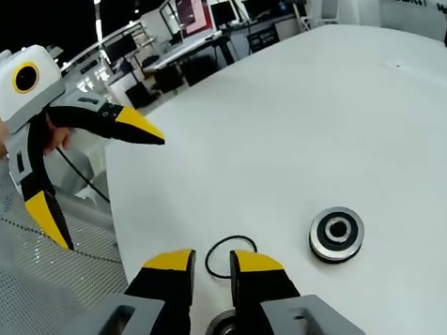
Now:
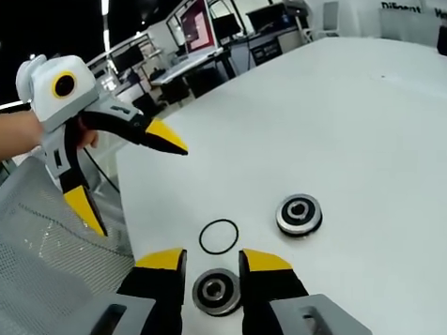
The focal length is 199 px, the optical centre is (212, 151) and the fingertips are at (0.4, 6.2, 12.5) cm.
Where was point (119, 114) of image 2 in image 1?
[87, 105]
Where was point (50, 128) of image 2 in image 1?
[13, 128]
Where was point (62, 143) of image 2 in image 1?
[25, 144]
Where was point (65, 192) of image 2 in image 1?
[26, 200]
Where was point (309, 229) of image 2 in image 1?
[348, 254]
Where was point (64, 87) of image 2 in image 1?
[25, 80]
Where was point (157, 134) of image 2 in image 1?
[129, 123]
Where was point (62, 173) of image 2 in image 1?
[23, 178]
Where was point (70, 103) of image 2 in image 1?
[34, 98]
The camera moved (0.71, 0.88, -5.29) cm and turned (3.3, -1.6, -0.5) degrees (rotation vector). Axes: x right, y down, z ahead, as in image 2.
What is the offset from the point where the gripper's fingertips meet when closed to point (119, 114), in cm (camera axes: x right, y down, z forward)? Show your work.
Match in image 1: (87, 105)
Lens distortion: too large to triangulate
Depth ≈ 19.5 cm
Right of the camera ≈ -10.0 cm
Down from the camera ≈ -4.0 cm
Offset = (right, down, depth) - fingertips = (-10.0, -4.0, 19.5) - (0.4, 6.2, 12.5) = (-10.4, -10.2, 7.0) cm
Between the fingers? no
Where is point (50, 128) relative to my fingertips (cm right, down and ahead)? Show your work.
Match in image 1: (13, 128)
Lens distortion: too large to triangulate
Depth ≈ 15.8 cm
Right of the camera ≈ -17.2 cm
Down from the camera ≈ -2.5 cm
Offset = (right, down, depth) - fingertips = (-17.2, -2.5, 15.8) - (0.4, 6.2, 12.5) = (-17.6, -8.7, 3.3) cm
Between the fingers? no
